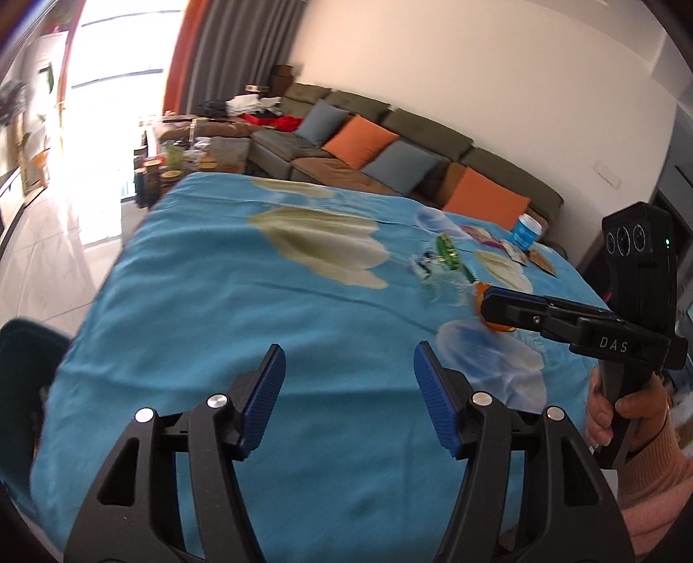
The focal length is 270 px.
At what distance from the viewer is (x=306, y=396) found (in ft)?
0.475

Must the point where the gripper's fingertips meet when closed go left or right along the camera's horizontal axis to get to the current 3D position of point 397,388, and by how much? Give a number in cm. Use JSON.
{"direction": "right", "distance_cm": 3.2}

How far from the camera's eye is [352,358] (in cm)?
17.7

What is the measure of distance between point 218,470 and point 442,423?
6.8 cm

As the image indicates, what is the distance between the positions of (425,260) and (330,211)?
0.461 feet

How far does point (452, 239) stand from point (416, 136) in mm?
1613

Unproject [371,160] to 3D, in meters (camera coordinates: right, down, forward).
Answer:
(0.151, -0.825, 1.718)

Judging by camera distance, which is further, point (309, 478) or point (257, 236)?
point (257, 236)

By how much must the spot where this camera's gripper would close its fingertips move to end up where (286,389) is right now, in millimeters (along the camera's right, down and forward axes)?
(-37, 30, 13)

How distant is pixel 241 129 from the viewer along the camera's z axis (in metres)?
1.885

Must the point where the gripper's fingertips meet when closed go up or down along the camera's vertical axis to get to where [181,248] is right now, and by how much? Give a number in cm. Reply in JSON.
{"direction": "up", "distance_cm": 6.1}

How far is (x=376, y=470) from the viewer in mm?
120

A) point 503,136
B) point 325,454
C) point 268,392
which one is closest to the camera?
point 268,392

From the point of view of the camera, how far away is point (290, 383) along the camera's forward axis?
5.82 inches

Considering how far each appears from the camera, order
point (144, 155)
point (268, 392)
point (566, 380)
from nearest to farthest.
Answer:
point (268, 392)
point (566, 380)
point (144, 155)

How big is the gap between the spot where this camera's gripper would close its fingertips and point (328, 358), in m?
0.046

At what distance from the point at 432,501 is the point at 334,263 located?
21.3 cm

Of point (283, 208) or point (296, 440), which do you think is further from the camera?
point (283, 208)

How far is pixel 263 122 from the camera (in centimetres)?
212.5

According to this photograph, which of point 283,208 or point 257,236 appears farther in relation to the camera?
point 283,208

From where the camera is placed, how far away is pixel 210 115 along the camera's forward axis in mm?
2029

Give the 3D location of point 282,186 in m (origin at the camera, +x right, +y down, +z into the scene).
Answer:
(-0.096, -0.130, 0.353)

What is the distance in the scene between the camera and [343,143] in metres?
1.800

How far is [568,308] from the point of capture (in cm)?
16.3

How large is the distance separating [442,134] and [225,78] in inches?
110.74

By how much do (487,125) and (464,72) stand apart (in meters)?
0.485

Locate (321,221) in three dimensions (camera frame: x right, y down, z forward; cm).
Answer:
(-3.3, -6.7, 30.7)
